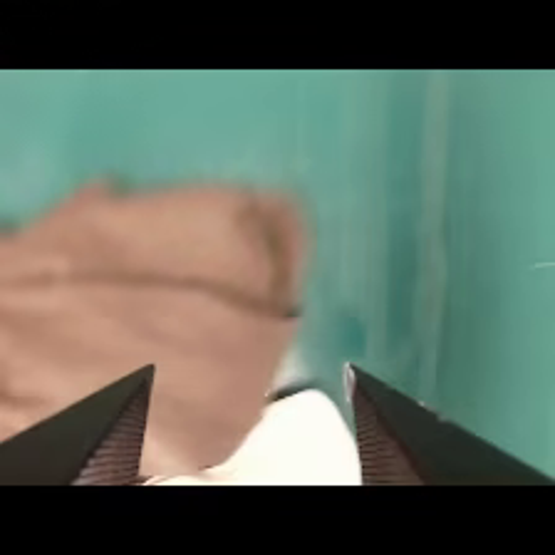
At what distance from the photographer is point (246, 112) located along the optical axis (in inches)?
14.85

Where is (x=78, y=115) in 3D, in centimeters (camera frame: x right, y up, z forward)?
(-11.4, 10.9, 37.7)

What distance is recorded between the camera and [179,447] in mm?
366

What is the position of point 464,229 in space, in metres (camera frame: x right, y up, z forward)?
(0.125, 0.035, 0.360)

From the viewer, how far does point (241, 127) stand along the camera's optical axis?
37.6 cm

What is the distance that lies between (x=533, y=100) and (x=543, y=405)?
0.184 meters

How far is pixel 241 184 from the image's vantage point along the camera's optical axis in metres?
0.373

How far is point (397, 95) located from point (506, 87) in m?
0.066

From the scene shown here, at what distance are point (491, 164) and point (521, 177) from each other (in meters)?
0.019

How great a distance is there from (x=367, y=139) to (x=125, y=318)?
0.187 meters

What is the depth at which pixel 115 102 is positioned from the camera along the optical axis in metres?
0.378

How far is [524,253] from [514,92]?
3.97 inches

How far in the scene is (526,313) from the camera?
1.152 ft

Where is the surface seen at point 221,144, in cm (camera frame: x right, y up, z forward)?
(-2.3, 9.0, 37.6)

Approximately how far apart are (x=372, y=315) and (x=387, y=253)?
39mm

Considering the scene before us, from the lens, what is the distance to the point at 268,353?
0.366 meters

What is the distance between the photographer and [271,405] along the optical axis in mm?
366

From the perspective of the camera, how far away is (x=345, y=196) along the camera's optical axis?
369mm
